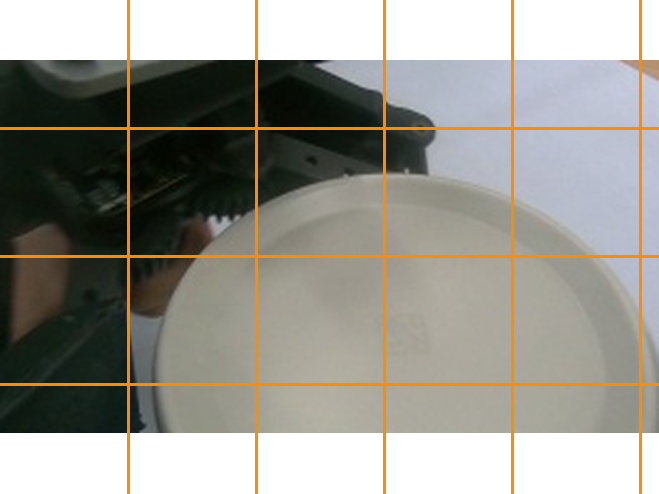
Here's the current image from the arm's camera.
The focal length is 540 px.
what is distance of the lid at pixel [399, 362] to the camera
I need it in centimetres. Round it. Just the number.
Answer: 8
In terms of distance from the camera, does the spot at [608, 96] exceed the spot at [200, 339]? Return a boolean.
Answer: true
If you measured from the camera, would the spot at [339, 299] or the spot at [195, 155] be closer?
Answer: spot at [339, 299]
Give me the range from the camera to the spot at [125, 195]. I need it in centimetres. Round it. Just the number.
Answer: 11
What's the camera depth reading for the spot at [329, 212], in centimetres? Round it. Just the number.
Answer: 10
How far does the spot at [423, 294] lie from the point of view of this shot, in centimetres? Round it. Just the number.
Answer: 9
